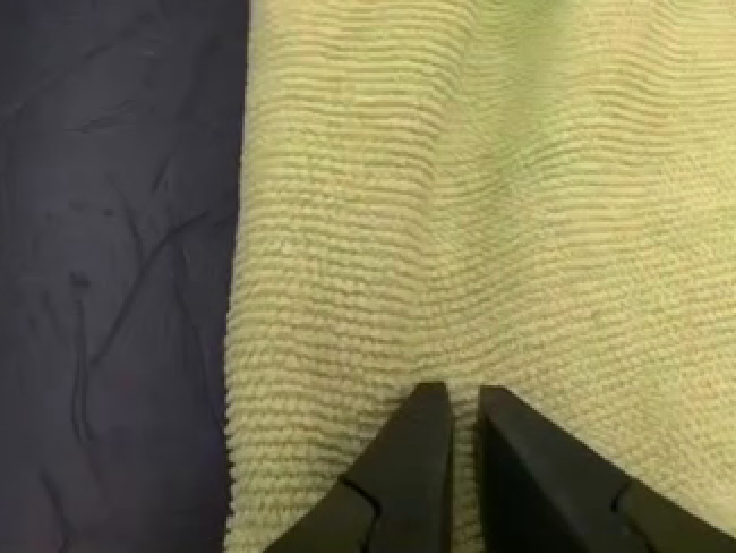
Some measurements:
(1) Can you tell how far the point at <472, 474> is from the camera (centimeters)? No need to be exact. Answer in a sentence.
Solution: Relative to the camera, the point at <472, 474> sits at a depth of 10 centimetres.
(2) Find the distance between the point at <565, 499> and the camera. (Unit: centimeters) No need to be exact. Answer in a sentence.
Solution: The point at <565, 499> has a depth from the camera of 7 centimetres.
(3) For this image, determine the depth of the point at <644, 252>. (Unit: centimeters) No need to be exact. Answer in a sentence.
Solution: Relative to the camera, the point at <644, 252> sits at a depth of 12 centimetres.
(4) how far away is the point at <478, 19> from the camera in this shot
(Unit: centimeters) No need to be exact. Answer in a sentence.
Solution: The point at <478, 19> is at a depth of 13 centimetres.
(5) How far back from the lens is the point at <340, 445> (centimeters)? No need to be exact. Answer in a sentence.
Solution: The point at <340, 445> is at a depth of 10 centimetres.
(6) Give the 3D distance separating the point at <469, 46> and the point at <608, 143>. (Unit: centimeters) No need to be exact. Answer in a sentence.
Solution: Taking depth into account, the point at <469, 46> and the point at <608, 143> are 3 centimetres apart.
